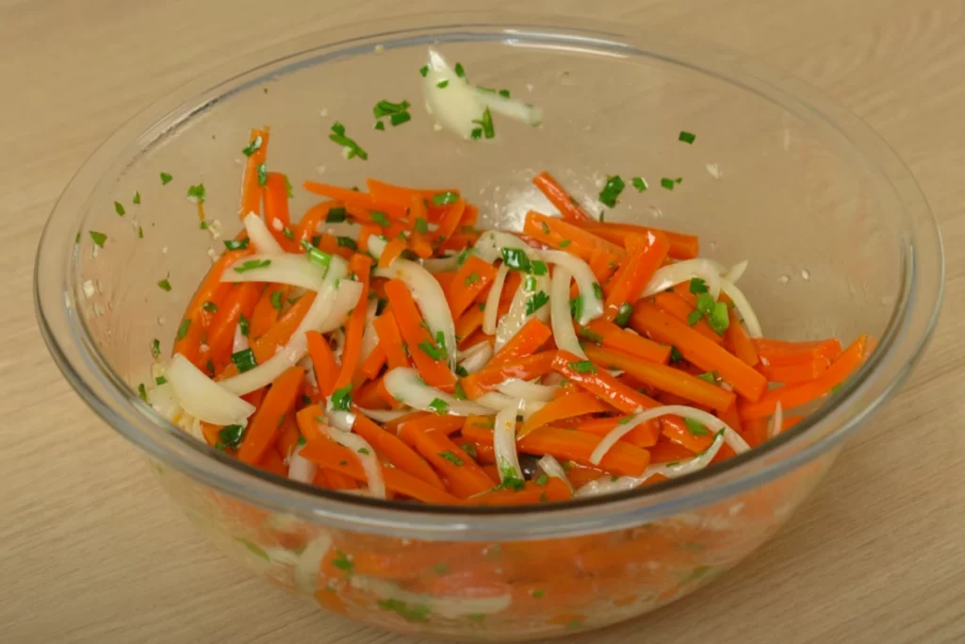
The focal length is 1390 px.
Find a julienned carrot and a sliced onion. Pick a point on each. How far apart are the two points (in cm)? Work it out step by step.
Julienned carrot: pixel (570, 447), depth ≈ 40.5 cm
Sliced onion: pixel (433, 600), depth ≈ 35.7 cm
Difference across the image ≈ 5.2 cm
Depth difference = 40.5 - 35.7 = 4.8 cm
Distance = √(difference across the image² + depth difference²) = √(5.2² + 4.8²) = 7.1 cm
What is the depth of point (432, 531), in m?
0.33
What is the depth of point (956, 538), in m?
0.42
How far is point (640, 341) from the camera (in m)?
0.43
